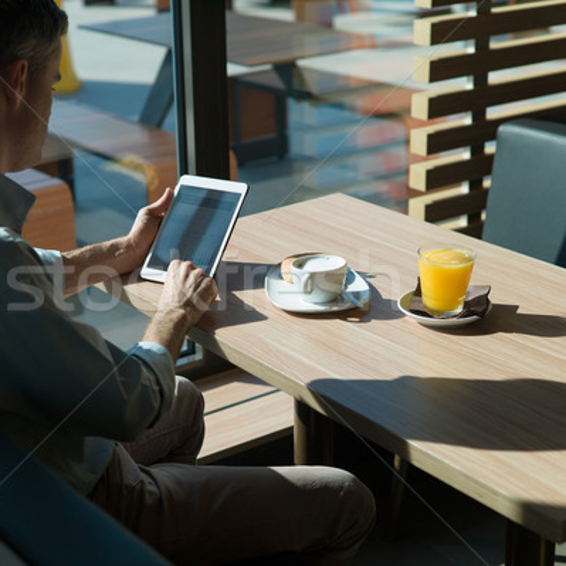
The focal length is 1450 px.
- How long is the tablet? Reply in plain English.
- Looks like 0.21 metres.
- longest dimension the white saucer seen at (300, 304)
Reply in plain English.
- Estimated 0.17 metres.
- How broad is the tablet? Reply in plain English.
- About 0.12 metres across.
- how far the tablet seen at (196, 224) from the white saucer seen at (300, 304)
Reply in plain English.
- Roughly 0.27 metres.
